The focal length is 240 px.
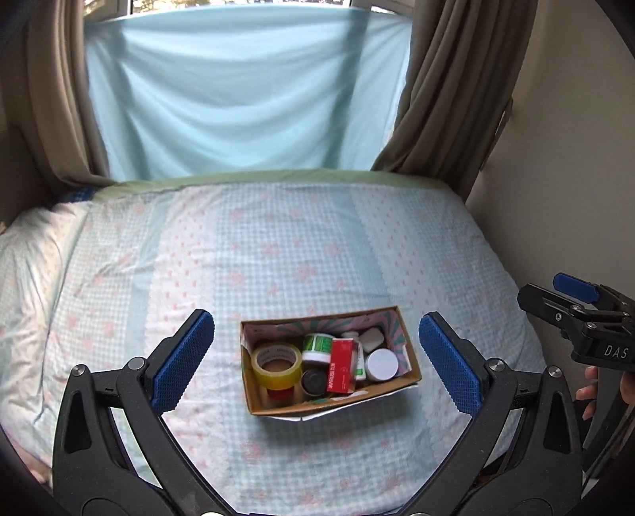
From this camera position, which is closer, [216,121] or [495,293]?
[495,293]

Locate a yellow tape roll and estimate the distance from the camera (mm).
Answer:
(276,365), 450 mm

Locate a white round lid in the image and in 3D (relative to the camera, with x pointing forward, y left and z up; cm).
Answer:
(382,364), at (44.4, -13.2, -24.7)

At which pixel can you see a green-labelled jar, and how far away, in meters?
(318,347), 0.431 meters

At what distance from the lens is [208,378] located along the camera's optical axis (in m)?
0.409

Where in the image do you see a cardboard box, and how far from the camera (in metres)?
(318, 405), 0.342 metres

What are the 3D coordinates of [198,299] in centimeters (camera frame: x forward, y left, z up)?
(51.5, 27.9, -13.1)

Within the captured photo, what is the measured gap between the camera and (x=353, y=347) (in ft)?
1.386

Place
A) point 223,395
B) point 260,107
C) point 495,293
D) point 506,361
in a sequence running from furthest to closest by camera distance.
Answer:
point 260,107 > point 495,293 > point 506,361 > point 223,395

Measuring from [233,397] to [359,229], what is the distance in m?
0.555

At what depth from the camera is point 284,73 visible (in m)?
0.743

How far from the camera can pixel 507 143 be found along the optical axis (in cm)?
74.6

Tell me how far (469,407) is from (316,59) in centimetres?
99.0

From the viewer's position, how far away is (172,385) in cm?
7.0

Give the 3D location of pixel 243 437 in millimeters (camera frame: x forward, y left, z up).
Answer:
(345, 142, -372)

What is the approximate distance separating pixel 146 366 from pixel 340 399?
0.390 m

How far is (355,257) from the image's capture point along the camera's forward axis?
0.653 meters

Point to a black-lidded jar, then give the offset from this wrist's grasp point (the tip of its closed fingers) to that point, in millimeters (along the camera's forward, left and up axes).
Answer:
(312, 382), offset (274, 9, -224)

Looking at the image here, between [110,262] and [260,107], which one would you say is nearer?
[110,262]

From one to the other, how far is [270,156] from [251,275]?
0.636 meters

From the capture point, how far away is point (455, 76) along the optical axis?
1.928ft

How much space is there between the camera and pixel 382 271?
2.085 feet

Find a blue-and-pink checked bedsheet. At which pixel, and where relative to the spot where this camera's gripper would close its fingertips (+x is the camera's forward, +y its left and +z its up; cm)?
(278, 258), offset (48.7, 9.9, -0.4)
